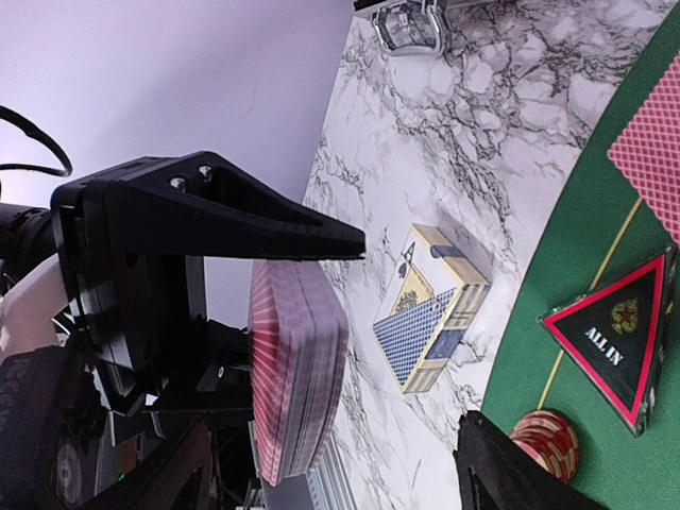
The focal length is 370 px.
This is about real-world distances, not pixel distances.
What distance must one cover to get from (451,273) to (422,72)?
0.557ft

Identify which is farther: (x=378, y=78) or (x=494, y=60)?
(x=378, y=78)

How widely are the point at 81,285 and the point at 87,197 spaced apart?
0.110 feet

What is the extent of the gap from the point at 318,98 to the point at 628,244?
1.531 feet

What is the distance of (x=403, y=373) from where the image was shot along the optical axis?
0.223 meters

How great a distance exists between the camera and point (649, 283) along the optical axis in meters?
0.093

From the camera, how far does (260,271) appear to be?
116 millimetres

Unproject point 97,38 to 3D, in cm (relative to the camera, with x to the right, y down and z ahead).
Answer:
(-31.4, -28.6, 36.3)

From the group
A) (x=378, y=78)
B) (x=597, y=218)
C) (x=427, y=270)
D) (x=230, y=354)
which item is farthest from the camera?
(x=378, y=78)

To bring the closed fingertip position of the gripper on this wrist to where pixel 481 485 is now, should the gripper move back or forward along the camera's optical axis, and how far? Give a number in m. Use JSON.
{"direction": "back", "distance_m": 0.017}

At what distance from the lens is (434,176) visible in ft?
0.798

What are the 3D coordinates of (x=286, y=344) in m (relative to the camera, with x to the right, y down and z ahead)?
(-0.010, 0.020, 0.077)

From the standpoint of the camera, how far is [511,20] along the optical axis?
6.63 inches

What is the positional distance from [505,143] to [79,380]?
0.700 ft

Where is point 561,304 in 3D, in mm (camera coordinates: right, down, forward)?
(102, 23, 140)

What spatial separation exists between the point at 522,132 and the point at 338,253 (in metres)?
0.129

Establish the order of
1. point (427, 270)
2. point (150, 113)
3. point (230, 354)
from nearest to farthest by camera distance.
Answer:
point (230, 354) < point (427, 270) < point (150, 113)

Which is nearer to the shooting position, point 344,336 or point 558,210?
point 344,336

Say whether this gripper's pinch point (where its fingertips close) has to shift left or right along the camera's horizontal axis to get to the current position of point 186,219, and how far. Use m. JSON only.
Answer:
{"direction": "left", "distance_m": 0.042}

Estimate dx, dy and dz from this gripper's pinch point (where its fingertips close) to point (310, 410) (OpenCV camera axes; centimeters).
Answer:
(-0.6, -1.2, -0.7)

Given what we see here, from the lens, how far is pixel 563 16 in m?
0.133

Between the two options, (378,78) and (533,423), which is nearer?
(533,423)

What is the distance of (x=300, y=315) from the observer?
3.28 inches

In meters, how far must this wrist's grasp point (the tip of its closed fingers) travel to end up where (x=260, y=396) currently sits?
0.027

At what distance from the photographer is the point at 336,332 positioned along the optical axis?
8.1cm

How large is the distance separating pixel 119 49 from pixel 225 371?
1.503ft

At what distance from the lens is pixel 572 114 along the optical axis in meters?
0.137
